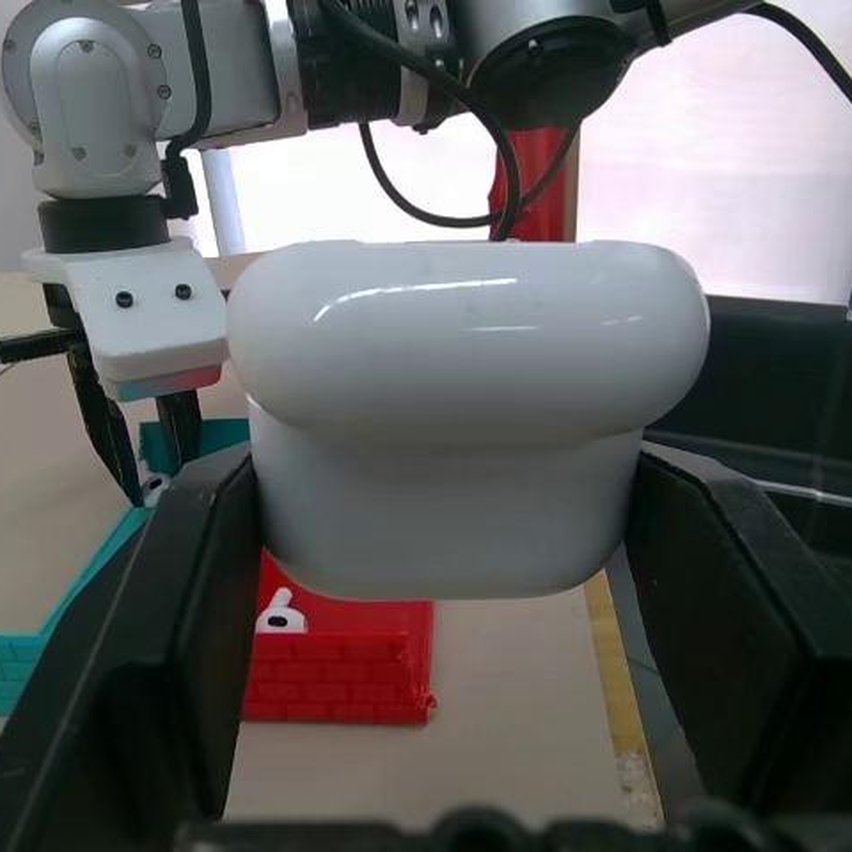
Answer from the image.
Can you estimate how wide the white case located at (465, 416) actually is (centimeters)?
4.9 centimeters
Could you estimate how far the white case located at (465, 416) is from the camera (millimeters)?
76 millimeters
